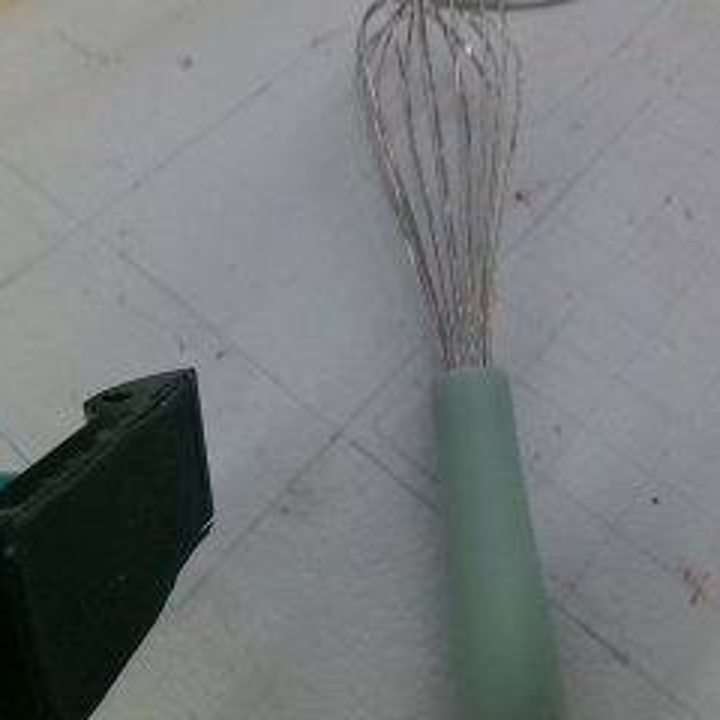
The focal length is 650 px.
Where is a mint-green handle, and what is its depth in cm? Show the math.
Pixel: (502, 637)
Opposite edges: (448, 551), (535, 540)
Size in the image = sqrt((535 - 448)**2 + (551 - 540)**2) = 88 px
Real size ~ 2.2 cm
Depth = focal length * real size / size in the image = 650 * 2.2 / 88 = 16.3 cm
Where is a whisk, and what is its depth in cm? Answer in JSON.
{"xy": [436, 58], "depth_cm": 27.0}
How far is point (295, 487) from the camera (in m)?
0.186
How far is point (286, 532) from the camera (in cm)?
18.0
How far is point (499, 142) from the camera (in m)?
0.247
